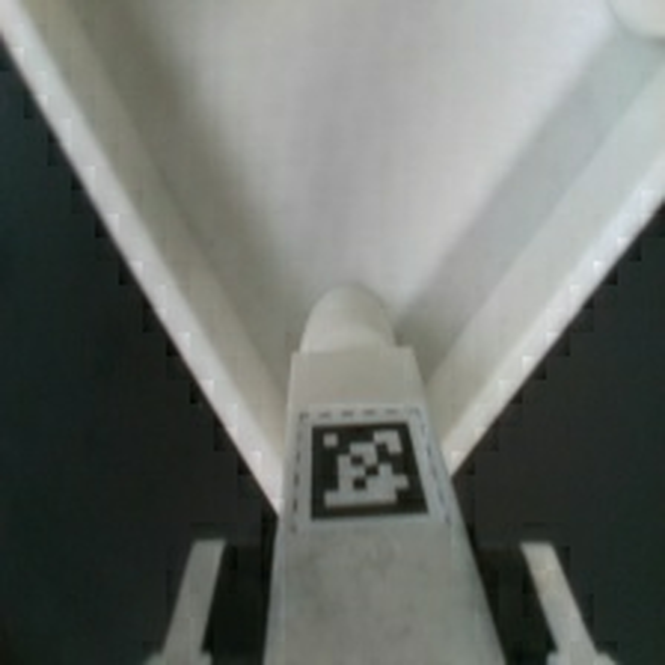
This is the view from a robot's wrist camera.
the depth at the spot at pixel [473, 482], in mm? Digits only. -> 167
dist the spot at pixel [473, 482] to the spot at pixel [562, 431], in mm? Digits only. -> 32
What's the range from the camera to the spot at pixel [155, 550], in mm? Digits only. -> 166
what is distance of the spot at pixel [562, 431] to the camera
(in mm) Digits only. -> 165
